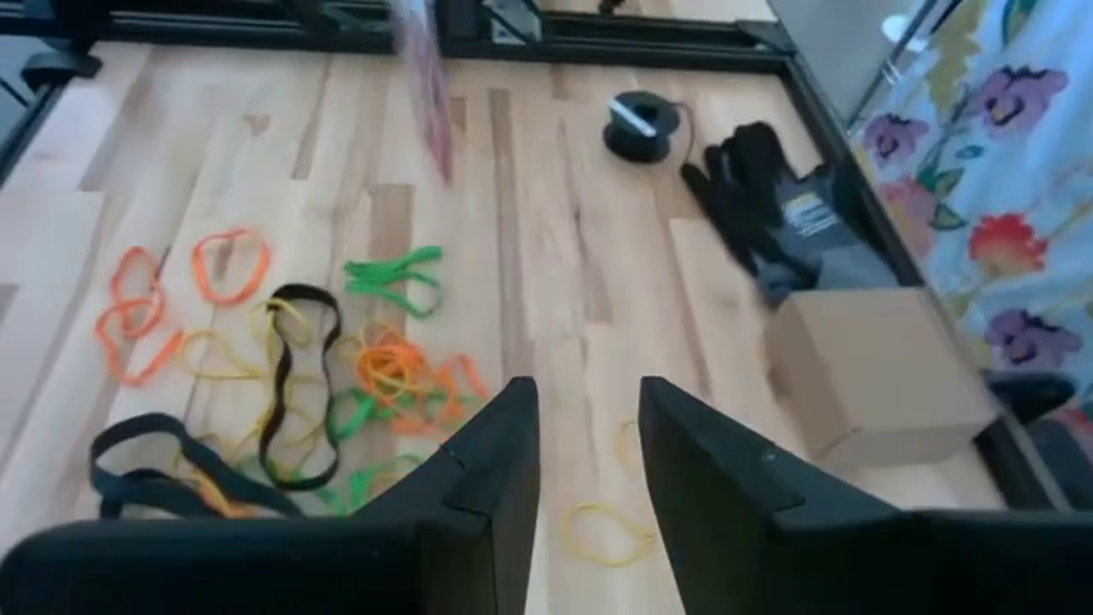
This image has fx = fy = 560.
### From the camera, how far is the cardboard box @ (890, 402), in metres? Digits only.
0.347

### Let me know whether the cardboard box @ (890, 402) exceeds 0.055 m in width.
Yep

